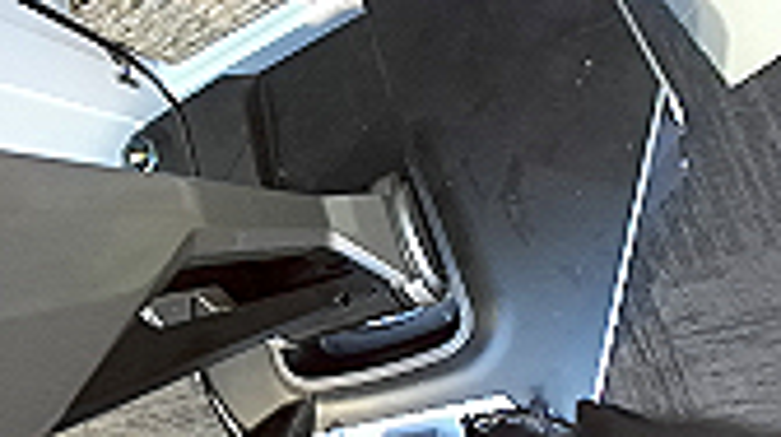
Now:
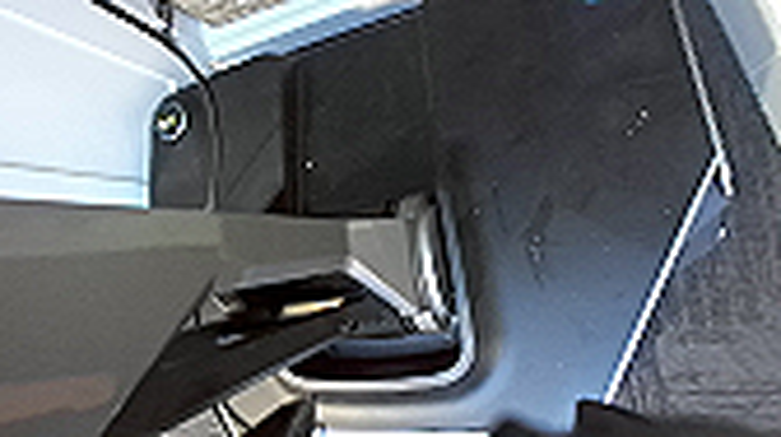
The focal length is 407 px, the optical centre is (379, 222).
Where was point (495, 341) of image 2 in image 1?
[490, 304]
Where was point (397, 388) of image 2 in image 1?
[401, 369]
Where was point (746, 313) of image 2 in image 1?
[729, 246]
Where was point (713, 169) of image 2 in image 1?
[662, 100]
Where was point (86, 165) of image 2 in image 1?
hidden
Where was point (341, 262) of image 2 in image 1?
[322, 235]
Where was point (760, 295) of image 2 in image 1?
[739, 226]
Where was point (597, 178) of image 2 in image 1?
[557, 130]
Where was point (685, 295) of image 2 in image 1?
[669, 239]
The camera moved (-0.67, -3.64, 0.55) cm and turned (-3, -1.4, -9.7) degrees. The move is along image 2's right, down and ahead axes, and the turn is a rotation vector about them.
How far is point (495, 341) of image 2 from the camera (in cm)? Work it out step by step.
Match in image 1: (490, 304)
Lens distortion: small
Corrected for the turn = (490, 304) rotated by (3, 1.4, 9.7) degrees = (486, 301)
Shift in y = 301 - 341 = -40 px
Pixels from centre = 301 - 222 = 79 px
Depth = (focal length * move down - pixels from centre * move ahead) / shift = (407 * (-3.64) - 79 * 0.55) / (-40) = (-1481.48 - 43.45) / (-40) = -1524.93 / (-40) = 38.1 cm
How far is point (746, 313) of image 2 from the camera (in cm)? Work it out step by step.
Match in image 1: (729, 246)
Lens distortion: small
Corrected for the turn = (729, 246) rotated by (3, 1.4, 9.7) degrees = (737, 285)
Shift in y = 285 - 313 = -28 px
Pixels from centre = 285 - 222 = 63 px
Depth = (focal length * move down - pixels from centre * move ahead) / shift = (407 * (-3.64) - 63 * 0.55) / (-28) = (-1481.48 - 34.65) / (-28) = -1516.13 / (-28) = 54.1 cm
